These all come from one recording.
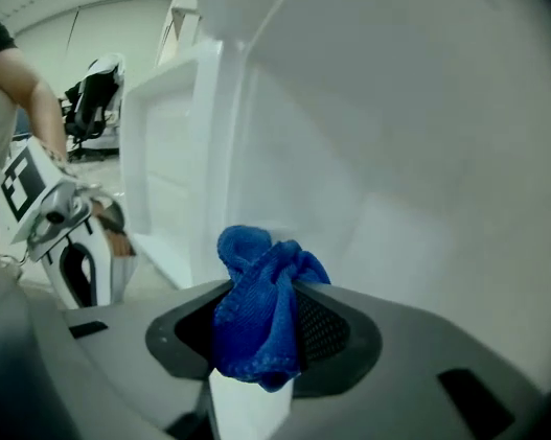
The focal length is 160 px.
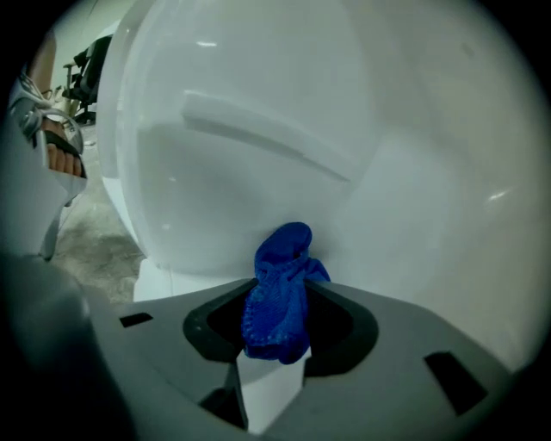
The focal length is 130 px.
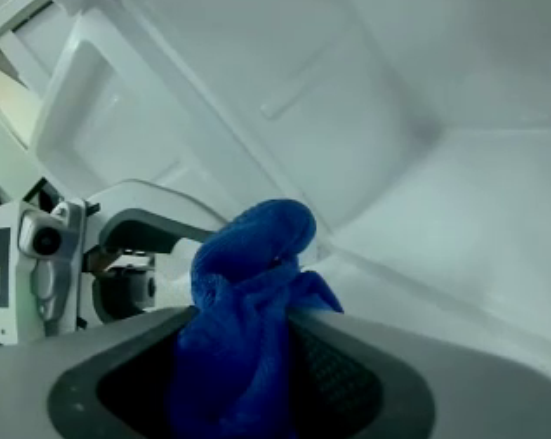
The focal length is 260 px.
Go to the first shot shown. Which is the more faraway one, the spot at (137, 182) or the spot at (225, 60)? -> The spot at (137, 182) lies farther out.
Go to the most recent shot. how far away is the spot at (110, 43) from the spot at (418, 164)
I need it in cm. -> Around 32.0 centimeters, point to point.
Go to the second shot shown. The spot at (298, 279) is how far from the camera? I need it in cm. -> Somewhere near 9.8 centimeters.
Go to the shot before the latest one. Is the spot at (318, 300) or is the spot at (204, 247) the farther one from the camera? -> The farther one is the spot at (204, 247).
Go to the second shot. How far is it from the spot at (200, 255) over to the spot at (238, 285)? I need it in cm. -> It's about 5.1 centimeters.
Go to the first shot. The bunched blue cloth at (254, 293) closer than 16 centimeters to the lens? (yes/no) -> Yes
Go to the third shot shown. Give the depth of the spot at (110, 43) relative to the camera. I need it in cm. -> I'd say 16.2 centimeters.
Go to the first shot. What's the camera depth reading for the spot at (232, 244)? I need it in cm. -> About 10.4 centimeters.
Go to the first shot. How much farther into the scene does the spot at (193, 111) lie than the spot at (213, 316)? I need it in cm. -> Looks like 4.0 centimeters.
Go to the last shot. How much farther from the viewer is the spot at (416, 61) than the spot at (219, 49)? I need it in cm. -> About 4.3 centimeters.
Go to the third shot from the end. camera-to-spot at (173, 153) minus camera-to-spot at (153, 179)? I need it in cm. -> Looks like -4.8 centimeters.
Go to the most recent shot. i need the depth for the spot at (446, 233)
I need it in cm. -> Depth: 20.4 centimeters.
